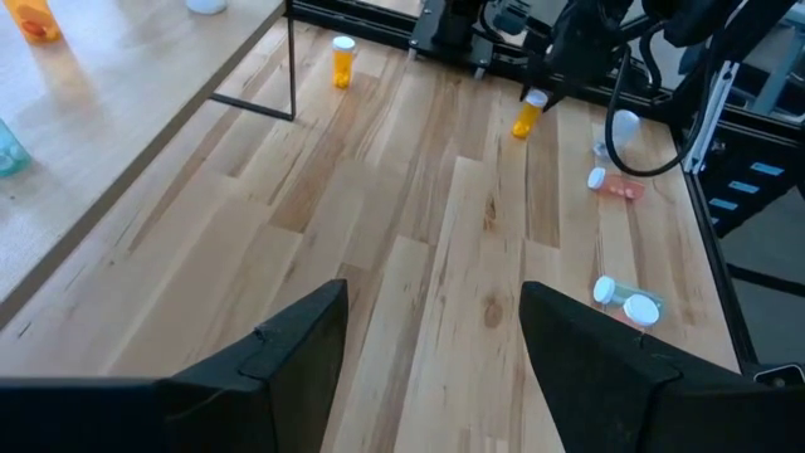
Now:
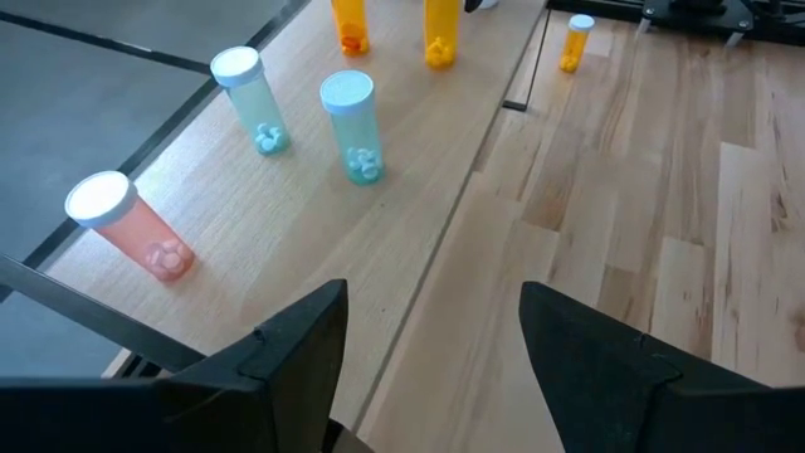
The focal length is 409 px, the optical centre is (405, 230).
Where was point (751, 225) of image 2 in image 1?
[468, 225]
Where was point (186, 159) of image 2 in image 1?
out of view
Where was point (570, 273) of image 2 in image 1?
[306, 272]
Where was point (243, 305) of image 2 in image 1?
out of view
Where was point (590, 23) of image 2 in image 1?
[350, 44]
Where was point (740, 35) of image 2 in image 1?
[482, 70]
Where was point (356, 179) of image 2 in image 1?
out of view
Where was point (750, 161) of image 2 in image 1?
[476, 172]
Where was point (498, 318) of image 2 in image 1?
[227, 319]
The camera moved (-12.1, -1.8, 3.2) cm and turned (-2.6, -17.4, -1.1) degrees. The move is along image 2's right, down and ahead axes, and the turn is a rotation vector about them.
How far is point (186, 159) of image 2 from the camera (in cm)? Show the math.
In image 1: out of view, so can't triangulate
Depth ≈ 26.3 cm
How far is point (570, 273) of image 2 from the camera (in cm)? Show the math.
In image 1: (306, 272)
Lens distortion: small
Without the rotation = (306, 272) rotated by (2.6, 17.4, 1.1) degrees = (432, 252)
Disparity in x = 432 − 570 = -138 px
Pixels from centre = 432 − 405 = 27 px
Depth = (focal length × move right − pixels from centre × move ahead) / disparity = (409 × (-12.1) − 27 × 3.2) / (-138) = (-4948.9 − 86.4) / (-138) = -5035.3 / (-138) = 36.5 cm
